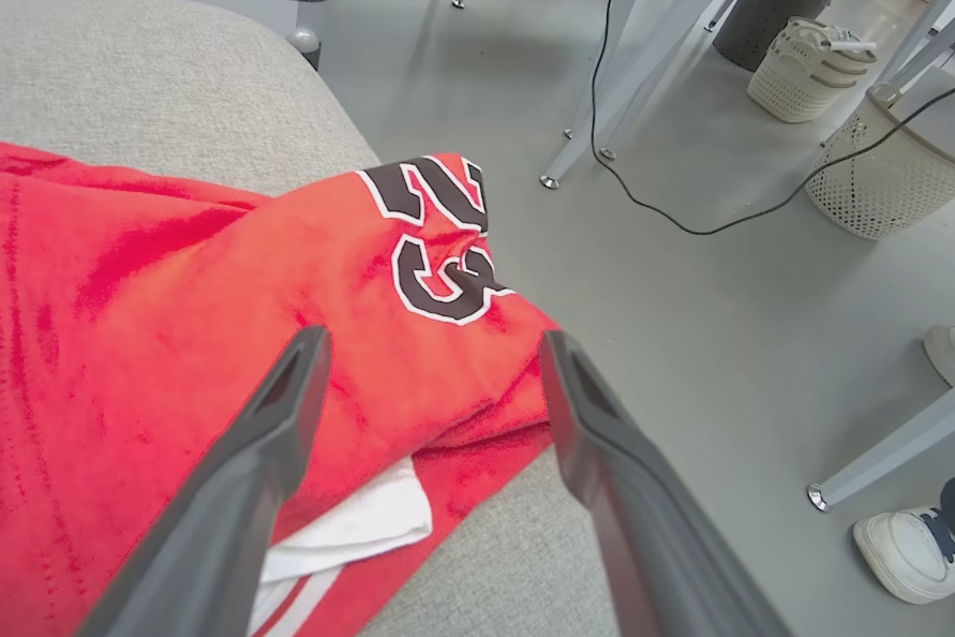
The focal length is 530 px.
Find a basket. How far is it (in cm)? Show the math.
Pixel: (789, 91)
Endpoints: (755, 73), (829, 107)
Span in the image = √((829 - 755)² + (107 - 73)²) = 81 px
Actual span ≈ 24.9 cm
Depth = focal length × actual span / span in the image = 530 × 24.9 / 81 = 162.9 cm
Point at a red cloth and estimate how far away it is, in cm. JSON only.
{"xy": [142, 282], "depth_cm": 18.8}
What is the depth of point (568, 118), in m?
1.34
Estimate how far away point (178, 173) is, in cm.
26.0
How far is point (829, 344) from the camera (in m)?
1.11
